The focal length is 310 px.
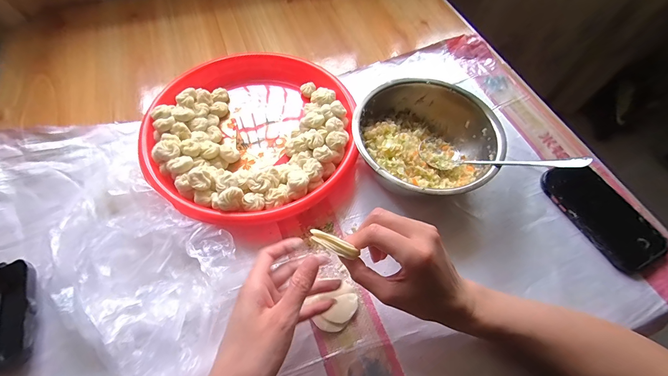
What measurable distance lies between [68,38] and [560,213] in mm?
868

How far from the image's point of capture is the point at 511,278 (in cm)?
37.0

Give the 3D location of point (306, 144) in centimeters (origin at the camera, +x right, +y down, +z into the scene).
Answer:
(-3.8, -5.9, 42.0)

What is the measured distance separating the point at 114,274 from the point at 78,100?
0.325 meters

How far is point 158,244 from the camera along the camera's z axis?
366 mm

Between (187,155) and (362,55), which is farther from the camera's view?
(362,55)

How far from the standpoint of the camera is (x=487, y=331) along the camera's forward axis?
29.0 cm

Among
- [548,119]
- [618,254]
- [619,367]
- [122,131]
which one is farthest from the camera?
[548,119]

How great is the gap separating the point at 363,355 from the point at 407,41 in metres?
0.554

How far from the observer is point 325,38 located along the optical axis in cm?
60.0

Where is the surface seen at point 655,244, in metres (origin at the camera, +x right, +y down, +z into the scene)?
(0.412, 0.072, 0.396)

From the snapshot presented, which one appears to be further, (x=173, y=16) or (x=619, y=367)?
(x=173, y=16)

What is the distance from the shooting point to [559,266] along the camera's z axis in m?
0.381

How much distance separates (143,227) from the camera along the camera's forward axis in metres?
0.345

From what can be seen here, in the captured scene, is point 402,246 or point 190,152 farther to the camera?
point 190,152

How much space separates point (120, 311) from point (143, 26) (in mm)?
547

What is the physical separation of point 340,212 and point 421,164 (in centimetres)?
12.2

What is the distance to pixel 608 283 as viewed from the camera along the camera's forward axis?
0.375 meters

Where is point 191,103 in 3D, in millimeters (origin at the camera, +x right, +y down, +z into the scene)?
(-209, -124, 454)

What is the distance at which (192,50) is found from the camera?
56.8cm

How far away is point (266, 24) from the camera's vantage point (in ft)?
2.024

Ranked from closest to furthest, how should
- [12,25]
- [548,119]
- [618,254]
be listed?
[618,254], [548,119], [12,25]

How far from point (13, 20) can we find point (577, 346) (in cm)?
98.4
